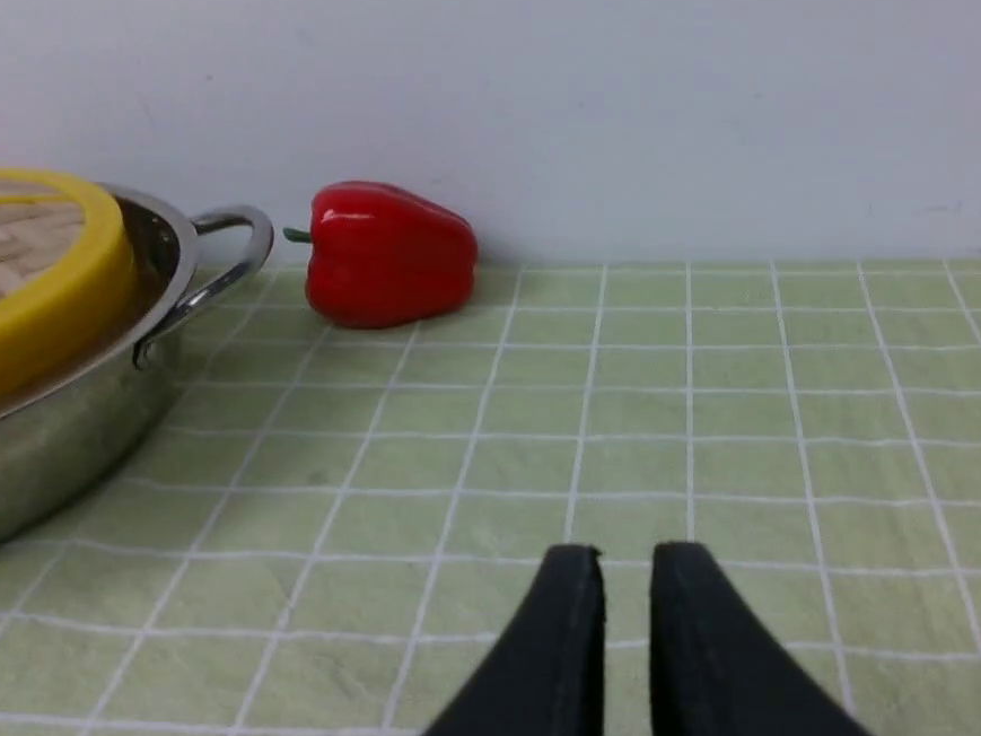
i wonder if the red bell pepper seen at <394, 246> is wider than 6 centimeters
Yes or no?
Yes.
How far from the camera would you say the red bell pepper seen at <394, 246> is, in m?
Close to 0.489 meters.
